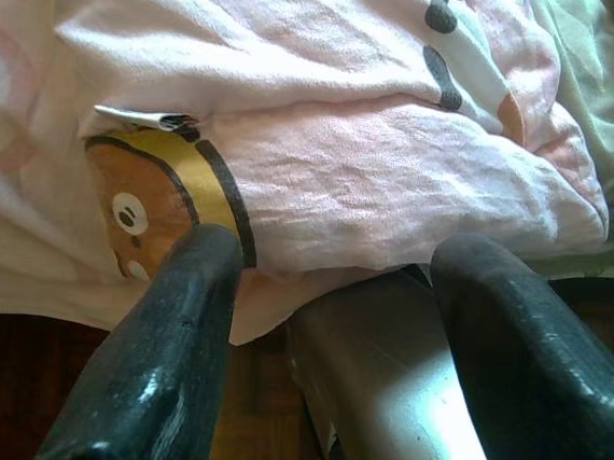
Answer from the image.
depth at point <155, 162>:
13 centimetres.
camera depth of point <491, 218>:
14 centimetres.
estimated depth of point <388, 81>:
13 centimetres.
point-to-point distance point <491, 218>–point <388, 81>:
5 centimetres.
